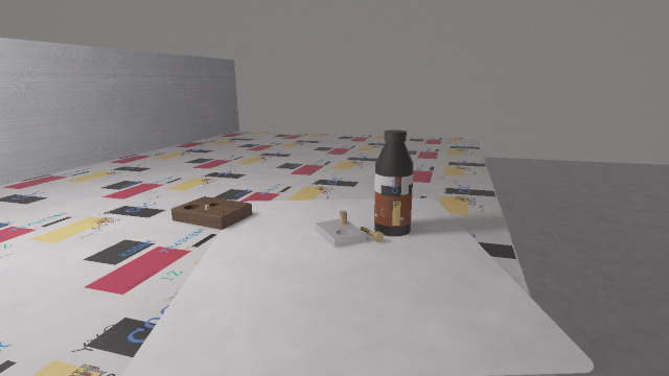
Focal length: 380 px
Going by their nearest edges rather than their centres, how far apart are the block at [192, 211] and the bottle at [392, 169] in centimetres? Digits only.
20.5
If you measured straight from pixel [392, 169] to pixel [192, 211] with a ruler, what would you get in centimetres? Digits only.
31.0
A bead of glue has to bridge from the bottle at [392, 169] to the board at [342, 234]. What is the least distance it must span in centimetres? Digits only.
2.9
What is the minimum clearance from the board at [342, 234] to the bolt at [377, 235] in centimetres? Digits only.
0.6
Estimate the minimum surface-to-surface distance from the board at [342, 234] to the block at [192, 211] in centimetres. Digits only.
12.7
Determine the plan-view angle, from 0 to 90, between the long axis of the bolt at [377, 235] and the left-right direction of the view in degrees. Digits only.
58
